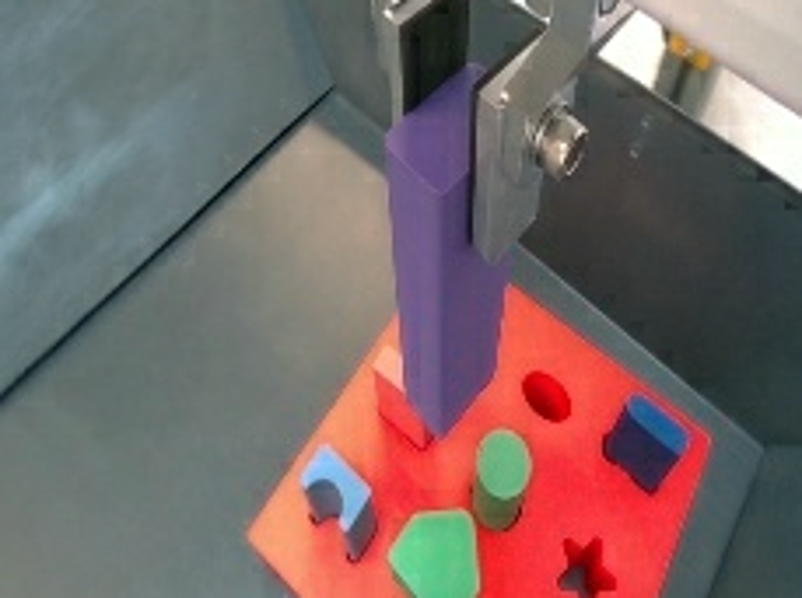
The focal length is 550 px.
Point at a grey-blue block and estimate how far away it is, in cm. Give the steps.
Pixel: (330, 487)
Edge pixels: (306, 468), (373, 535)
Span in the image = sqrt((373 - 306)^2 + (535 - 468)^2) = 95 px
True span: about 5.5 cm
Depth = focal length * true span / span in the image = 550 * 5.5 / 95 = 31.8 cm
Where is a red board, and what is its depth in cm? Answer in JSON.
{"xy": [576, 494], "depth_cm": 36.9}
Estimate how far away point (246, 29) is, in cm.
54.3
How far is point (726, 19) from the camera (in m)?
0.063
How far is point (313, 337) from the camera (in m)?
0.475
